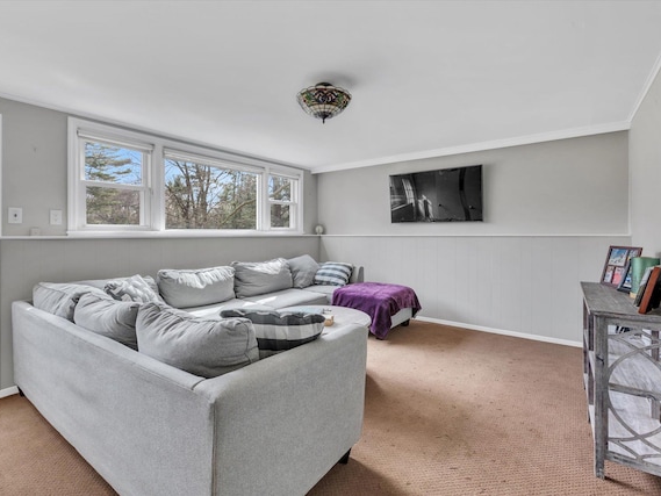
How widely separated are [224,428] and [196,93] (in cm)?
236

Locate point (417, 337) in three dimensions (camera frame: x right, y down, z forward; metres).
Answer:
(0.93, 0.96, 3.80)

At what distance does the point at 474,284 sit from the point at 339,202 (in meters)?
2.27

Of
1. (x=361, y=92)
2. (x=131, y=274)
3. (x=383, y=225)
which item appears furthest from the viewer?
(x=383, y=225)

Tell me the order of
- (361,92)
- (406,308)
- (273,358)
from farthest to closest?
(406,308) > (361,92) > (273,358)

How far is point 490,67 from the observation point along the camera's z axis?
221 centimetres

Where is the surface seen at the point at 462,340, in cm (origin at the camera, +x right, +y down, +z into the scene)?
(138, 97, 370)

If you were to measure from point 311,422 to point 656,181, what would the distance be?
2.57m

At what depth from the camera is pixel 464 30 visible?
5.94 feet

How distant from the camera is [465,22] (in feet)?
5.71

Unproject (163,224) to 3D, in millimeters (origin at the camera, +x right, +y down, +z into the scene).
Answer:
(-1702, -236, 3474)

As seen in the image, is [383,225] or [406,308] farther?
[383,225]

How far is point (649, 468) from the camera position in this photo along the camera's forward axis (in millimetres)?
1547

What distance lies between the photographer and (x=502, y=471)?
1.69 meters

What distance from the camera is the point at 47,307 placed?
6.82 ft

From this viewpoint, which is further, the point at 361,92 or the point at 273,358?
the point at 361,92

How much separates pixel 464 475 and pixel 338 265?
3200mm

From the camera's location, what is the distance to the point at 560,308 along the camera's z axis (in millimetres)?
3623

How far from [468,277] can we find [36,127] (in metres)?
4.37

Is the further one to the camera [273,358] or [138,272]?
[138,272]

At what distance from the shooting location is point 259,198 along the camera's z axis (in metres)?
4.71

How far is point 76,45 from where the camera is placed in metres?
1.86

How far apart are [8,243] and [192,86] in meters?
1.69
